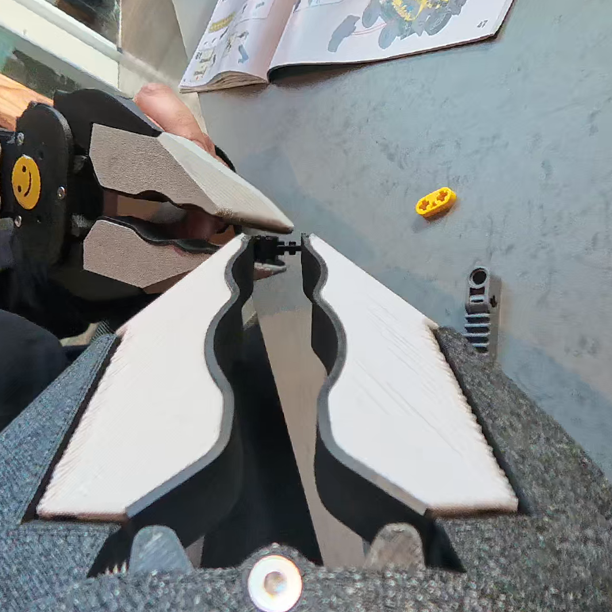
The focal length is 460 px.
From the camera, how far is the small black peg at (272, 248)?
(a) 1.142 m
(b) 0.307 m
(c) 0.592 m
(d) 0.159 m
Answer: d
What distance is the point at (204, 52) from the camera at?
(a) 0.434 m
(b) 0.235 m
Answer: a
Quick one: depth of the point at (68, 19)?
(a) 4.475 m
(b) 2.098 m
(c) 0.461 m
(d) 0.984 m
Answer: a
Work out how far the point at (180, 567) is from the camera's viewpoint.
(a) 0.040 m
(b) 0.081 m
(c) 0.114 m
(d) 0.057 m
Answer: d
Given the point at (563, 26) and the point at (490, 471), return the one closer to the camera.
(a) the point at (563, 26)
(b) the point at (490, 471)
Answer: b
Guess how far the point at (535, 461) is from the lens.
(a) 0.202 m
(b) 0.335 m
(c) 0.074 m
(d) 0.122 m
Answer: c
